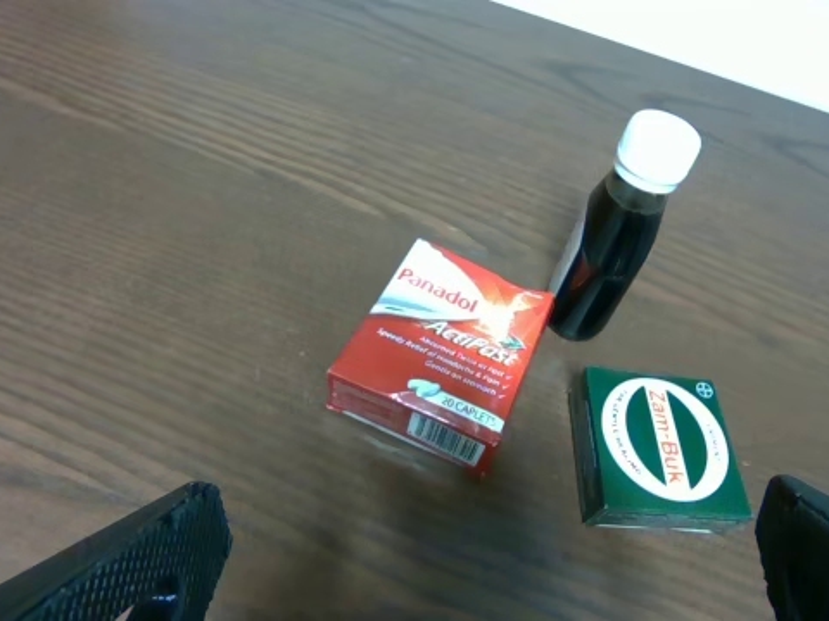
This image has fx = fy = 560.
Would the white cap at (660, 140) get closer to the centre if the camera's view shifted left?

no

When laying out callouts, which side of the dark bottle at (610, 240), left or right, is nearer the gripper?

left

